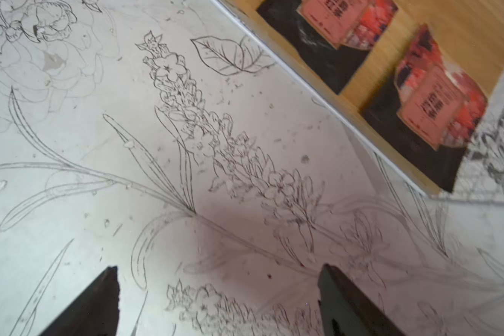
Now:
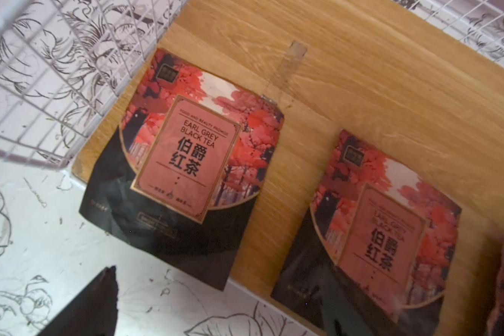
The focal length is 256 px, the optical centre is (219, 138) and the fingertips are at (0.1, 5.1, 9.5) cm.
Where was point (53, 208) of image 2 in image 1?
out of view
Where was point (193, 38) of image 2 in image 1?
out of view
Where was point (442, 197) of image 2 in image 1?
out of view
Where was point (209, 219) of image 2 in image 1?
out of view
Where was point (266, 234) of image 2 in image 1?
out of view
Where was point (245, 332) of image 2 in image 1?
[232, 52]
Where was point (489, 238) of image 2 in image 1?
[412, 32]
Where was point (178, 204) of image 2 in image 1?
out of view
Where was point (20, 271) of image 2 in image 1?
out of view
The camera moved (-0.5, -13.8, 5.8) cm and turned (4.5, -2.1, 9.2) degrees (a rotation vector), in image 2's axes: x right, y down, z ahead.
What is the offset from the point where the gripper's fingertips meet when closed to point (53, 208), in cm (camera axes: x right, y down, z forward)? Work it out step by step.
Match in image 1: out of view, so can't triangulate
Depth by eye ~ 13.4 cm
Right of the camera ~ -8.7 cm
Down from the camera ~ 3.5 cm
Offset = (right, down, depth) - fingertips = (-8.7, 3.5, 13.4) - (0.1, 5.1, 9.5) = (-8.8, -1.6, 3.9) cm
Between the fingers? no
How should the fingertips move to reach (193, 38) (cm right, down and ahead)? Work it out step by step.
Match in image 1: out of view, so can't triangulate
Depth by eye ~ 14.9 cm
Right of the camera ~ -1.5 cm
Down from the camera ~ -5.4 cm
Offset = (right, down, depth) - fingertips = (-1.5, -5.4, 14.9) - (0.1, 5.1, 9.5) = (-1.6, -10.5, 5.4) cm
Between the fingers? no
